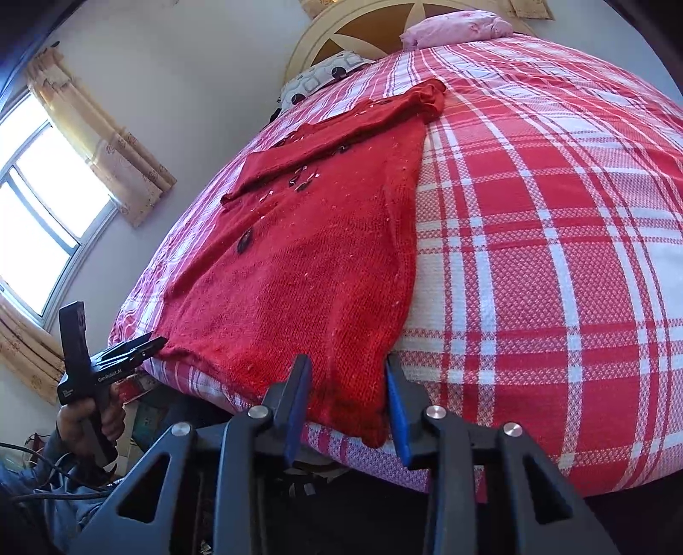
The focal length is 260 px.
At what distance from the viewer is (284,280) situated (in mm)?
183

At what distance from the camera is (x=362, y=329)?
0.397 ft

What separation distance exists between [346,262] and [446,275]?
2.38 inches

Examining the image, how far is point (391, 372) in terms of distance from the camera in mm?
98

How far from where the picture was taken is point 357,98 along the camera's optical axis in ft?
1.68

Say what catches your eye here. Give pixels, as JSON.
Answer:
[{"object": "curtained window", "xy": [38, 200]}]

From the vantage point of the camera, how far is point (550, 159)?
11.9 centimetres

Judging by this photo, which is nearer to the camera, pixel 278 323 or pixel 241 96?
pixel 278 323

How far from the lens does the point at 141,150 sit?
1096 mm

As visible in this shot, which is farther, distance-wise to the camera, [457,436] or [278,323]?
[278,323]

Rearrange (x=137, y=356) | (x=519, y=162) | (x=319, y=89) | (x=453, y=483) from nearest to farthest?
(x=453, y=483)
(x=519, y=162)
(x=137, y=356)
(x=319, y=89)

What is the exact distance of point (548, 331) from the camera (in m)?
0.09

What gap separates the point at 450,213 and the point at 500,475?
134 mm

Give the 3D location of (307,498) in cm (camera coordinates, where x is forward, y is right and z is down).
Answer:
(22.0, -4.0, 22.1)

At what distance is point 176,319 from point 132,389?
11.31 inches

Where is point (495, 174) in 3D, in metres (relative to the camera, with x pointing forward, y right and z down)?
(0.137, 0.098, -0.077)

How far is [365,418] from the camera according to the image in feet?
0.31

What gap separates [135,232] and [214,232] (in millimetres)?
1412
